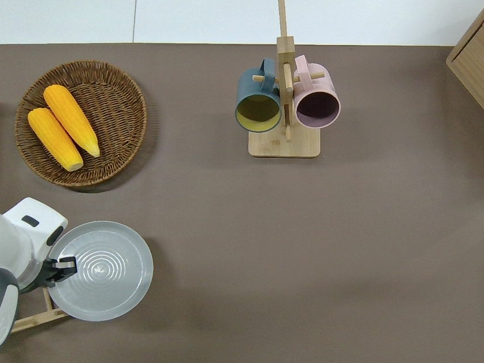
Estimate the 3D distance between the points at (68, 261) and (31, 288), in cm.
7.7
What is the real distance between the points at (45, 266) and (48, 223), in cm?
7.9
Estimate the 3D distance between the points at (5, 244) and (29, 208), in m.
0.121
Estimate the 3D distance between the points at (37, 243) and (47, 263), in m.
0.079
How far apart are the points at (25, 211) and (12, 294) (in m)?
0.140
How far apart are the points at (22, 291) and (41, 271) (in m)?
0.036
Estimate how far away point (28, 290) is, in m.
0.572
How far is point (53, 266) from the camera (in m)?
0.617
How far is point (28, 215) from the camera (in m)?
0.540
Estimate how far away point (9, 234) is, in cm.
44.8
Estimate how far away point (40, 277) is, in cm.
57.3
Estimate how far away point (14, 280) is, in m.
0.451
